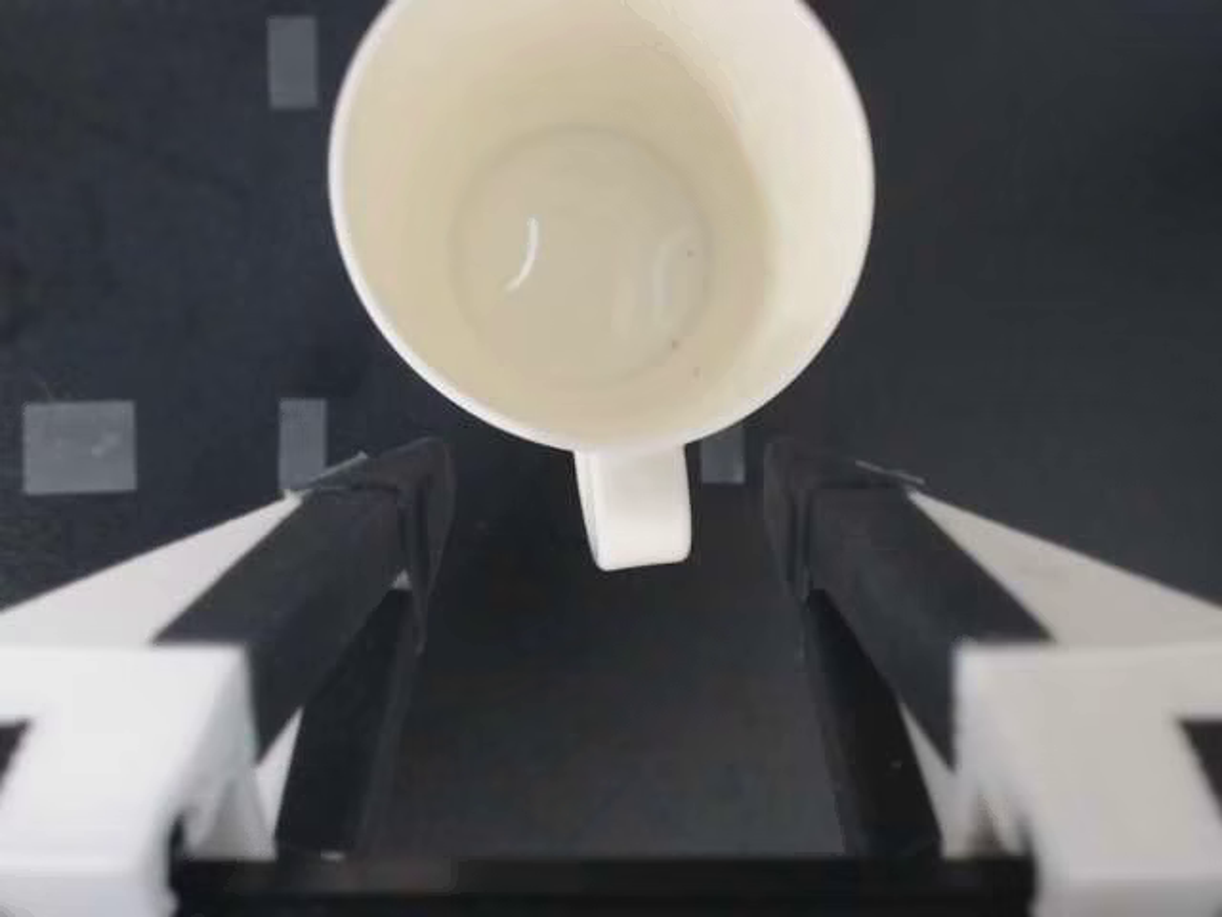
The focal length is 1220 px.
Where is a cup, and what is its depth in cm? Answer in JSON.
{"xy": [604, 201], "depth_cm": 25.8}
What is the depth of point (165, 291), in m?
0.255
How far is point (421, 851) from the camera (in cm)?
26.3
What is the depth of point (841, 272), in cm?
18.1
